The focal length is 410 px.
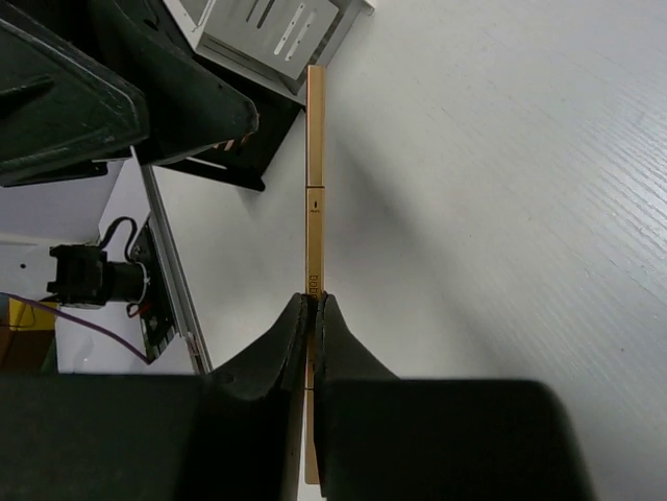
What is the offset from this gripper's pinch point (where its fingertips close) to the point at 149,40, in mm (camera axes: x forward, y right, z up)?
(30, -75, 112)

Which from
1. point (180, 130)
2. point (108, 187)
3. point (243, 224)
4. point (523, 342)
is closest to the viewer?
point (180, 130)

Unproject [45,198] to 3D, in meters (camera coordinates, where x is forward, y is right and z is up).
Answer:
(0.803, -0.574, 0.115)

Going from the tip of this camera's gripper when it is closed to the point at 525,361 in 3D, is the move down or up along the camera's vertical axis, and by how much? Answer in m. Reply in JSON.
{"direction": "down", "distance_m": 0.047}

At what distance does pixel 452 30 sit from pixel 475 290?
197mm

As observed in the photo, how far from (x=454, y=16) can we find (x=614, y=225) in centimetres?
19.6

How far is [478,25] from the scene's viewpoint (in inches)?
11.46

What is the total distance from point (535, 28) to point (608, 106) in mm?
76

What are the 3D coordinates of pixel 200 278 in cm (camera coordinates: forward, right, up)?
(54.9, -17.9, -2.9)

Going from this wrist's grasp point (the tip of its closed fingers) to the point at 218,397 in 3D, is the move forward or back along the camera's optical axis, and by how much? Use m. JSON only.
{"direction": "back", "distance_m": 0.111}

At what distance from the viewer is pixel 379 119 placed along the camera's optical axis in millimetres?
350

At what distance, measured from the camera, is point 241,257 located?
18.98 inches

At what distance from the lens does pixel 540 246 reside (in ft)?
0.811

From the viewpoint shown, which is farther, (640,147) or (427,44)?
(427,44)

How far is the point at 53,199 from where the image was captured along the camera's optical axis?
81.3 centimetres

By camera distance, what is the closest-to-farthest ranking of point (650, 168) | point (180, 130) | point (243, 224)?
1. point (180, 130)
2. point (650, 168)
3. point (243, 224)

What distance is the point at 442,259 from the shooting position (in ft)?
0.964

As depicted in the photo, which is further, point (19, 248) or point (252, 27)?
point (19, 248)

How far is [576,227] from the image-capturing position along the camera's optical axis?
0.234 m

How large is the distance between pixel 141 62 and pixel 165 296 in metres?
0.474

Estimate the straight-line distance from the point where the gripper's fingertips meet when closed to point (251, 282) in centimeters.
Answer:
32.5

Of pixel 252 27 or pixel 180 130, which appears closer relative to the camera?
pixel 180 130

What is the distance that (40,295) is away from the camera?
518 millimetres

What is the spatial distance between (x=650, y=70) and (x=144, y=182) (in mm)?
717

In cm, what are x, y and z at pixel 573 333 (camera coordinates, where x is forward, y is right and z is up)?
(23.0, 13.6, -4.3)

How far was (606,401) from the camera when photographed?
0.707ft

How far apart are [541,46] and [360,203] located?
0.172 metres
